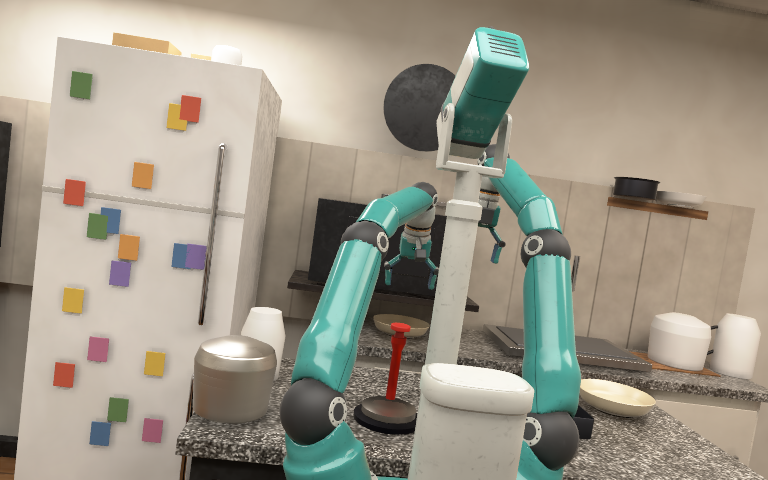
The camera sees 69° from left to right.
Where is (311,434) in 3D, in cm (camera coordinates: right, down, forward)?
(-11.2, 30.1, 87.3)

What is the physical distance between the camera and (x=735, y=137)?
9.957 feet

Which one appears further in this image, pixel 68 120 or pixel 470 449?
pixel 68 120

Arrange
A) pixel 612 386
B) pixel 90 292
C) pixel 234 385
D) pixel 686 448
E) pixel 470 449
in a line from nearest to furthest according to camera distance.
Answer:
pixel 470 449 < pixel 234 385 < pixel 686 448 < pixel 612 386 < pixel 90 292

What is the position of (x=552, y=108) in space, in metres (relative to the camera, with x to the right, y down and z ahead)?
(0.881, -0.687, 2.944)

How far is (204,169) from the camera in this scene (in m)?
2.06

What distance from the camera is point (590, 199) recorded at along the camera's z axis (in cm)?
286.6

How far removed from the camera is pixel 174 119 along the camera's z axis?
203.0 cm

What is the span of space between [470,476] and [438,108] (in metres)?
2.20

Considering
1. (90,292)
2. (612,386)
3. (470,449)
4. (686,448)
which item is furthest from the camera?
(90,292)

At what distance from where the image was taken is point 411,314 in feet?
9.33

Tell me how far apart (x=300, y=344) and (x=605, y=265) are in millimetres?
2334

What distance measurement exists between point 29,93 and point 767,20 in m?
3.80

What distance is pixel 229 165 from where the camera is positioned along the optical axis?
2.07 m

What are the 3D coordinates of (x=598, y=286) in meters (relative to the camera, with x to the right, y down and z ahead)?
(1.107, 0.240, 2.908)

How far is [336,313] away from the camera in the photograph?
966 millimetres

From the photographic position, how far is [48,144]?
6.607 ft

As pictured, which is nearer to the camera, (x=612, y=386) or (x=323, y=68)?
(x=612, y=386)

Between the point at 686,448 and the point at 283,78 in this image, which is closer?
the point at 686,448

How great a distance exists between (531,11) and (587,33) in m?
0.32

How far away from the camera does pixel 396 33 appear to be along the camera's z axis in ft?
9.35

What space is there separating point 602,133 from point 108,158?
236.2cm

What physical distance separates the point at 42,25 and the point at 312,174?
148.2cm
